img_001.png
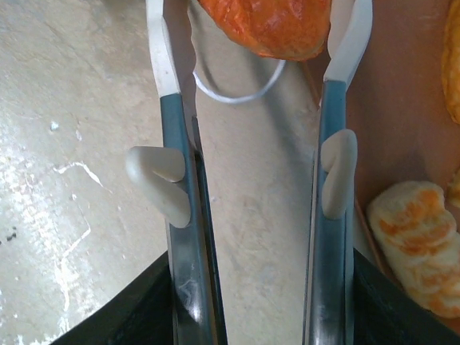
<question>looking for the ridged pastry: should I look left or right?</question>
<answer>right</answer>
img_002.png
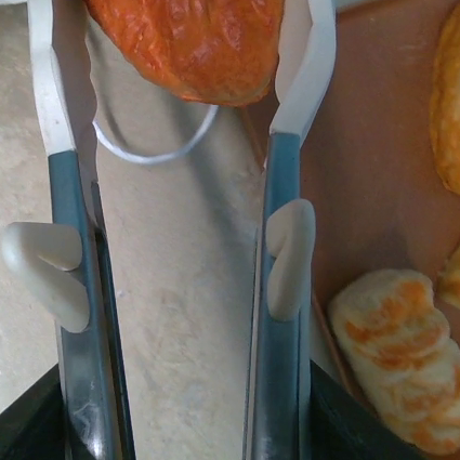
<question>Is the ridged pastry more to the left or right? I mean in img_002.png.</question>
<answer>right</answer>
